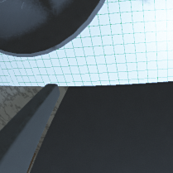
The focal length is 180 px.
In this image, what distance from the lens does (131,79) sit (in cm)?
19.4

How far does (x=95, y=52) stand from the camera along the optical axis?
185 millimetres

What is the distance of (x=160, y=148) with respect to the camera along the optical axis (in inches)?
19.49

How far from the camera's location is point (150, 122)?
585mm

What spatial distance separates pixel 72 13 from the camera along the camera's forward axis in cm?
14.0

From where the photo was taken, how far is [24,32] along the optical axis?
0.158m

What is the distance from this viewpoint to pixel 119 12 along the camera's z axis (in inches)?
6.04

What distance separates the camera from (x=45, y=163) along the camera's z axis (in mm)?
558

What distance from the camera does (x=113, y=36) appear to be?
0.169 meters
